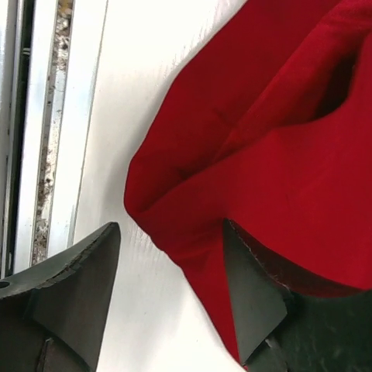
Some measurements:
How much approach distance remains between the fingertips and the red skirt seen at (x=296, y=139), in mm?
41 millimeters
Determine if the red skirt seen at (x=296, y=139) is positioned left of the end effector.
No
